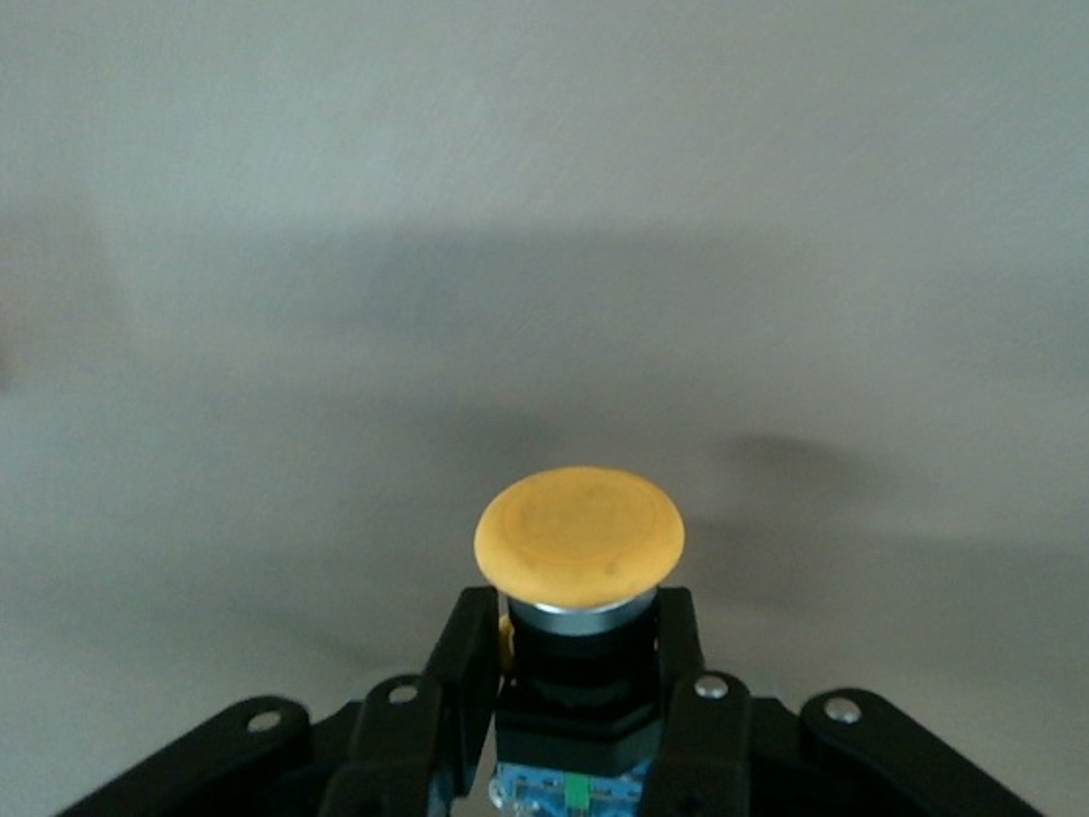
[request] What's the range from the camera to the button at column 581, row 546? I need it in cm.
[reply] 13.8
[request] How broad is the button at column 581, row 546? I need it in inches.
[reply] 1.6
